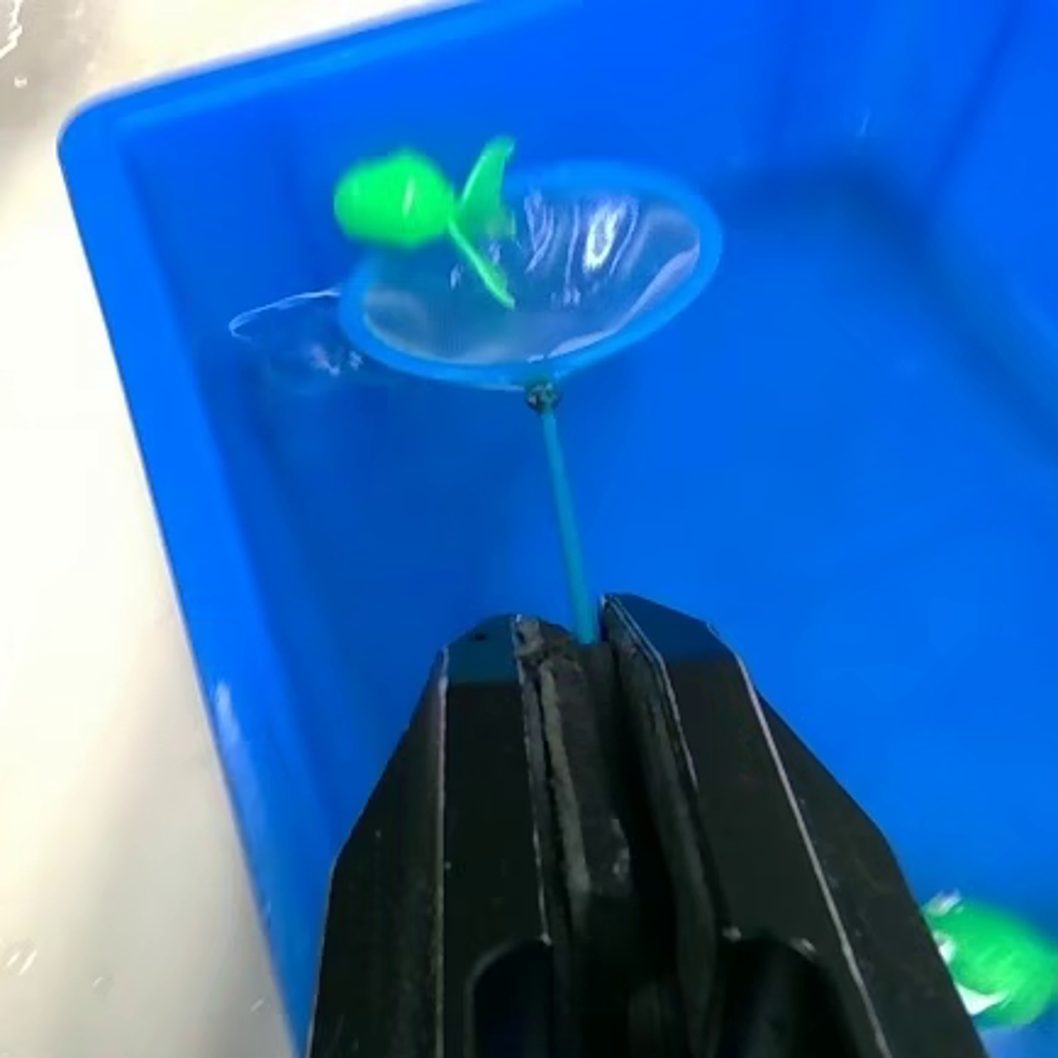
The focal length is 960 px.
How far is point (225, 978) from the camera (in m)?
0.171
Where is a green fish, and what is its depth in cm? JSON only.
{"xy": [393, 201], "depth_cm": 18.3}
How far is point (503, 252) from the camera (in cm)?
19.1
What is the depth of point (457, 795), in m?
0.063
